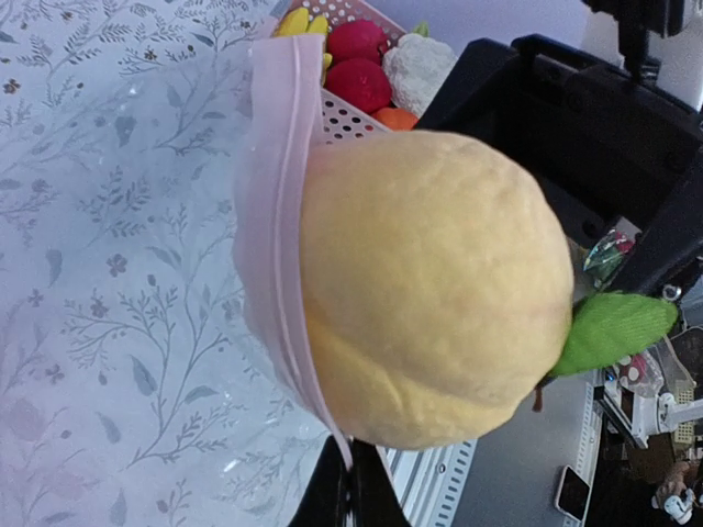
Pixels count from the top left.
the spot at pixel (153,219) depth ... 27 cm.
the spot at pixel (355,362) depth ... 6 cm.
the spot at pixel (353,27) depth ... 39 cm.
